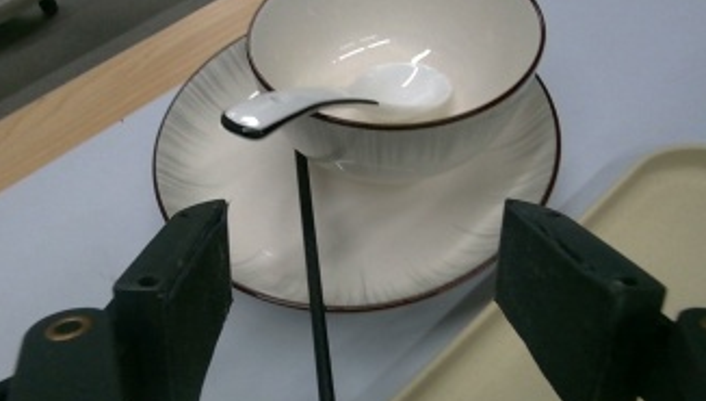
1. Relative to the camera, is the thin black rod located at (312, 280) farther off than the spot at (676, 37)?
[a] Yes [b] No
[b]
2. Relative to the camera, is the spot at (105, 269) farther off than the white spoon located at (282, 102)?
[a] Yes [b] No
[a]
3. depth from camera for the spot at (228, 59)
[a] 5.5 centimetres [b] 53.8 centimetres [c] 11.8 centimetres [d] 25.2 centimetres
[d]
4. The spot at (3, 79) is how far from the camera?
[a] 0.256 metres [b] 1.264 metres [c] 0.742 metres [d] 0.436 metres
[b]
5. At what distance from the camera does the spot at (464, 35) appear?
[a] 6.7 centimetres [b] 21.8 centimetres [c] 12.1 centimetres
[b]
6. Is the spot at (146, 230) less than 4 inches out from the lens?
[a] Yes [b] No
[b]
